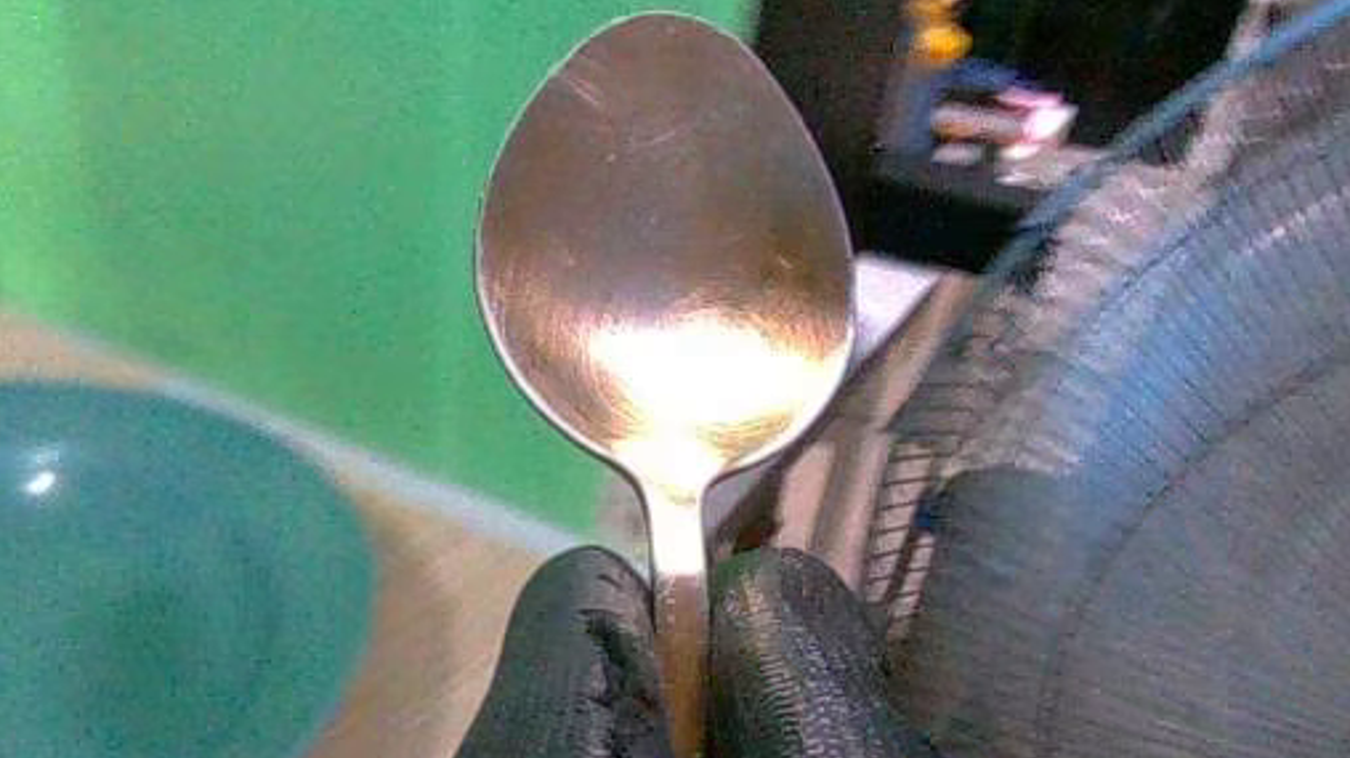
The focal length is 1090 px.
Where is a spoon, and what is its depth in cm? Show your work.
Location: (665, 248)
Edge pixels: (572, 441), (854, 317)
Size in pixels = √((854 − 572)² + (441 − 317)²) = 308 px
True size ≈ 3.6 cm
Distance = focal length × true size / size in pixels = 1090 × 3.6 / 308 = 12.7 cm
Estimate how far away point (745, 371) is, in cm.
12.4
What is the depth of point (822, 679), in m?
0.074
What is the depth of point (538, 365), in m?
0.123
